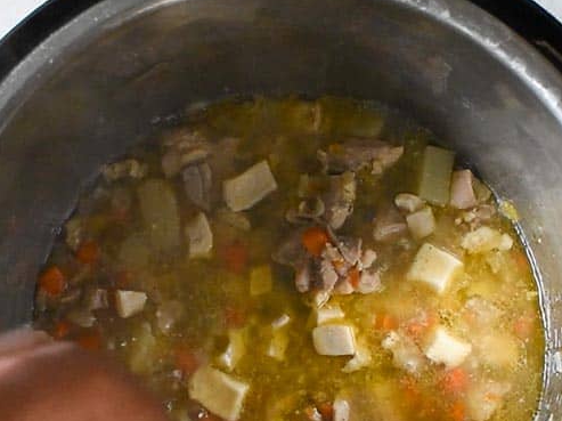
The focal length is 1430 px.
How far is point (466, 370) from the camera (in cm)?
57.2
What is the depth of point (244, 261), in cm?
58.9
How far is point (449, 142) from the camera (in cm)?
58.1
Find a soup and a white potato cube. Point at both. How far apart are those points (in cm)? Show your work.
Soup: pixel (312, 337), depth: about 57.7 cm
White potato cube: pixel (218, 393), depth: about 57.1 cm
Gap in the image plane: about 4.4 cm
Depth gap = 57.7 - 57.1 = 0.6 cm
Distance = sqrt(gap in the image plane^2 + depth gap^2) = sqrt(4.4^2 + 0.6^2) = 4.4 cm
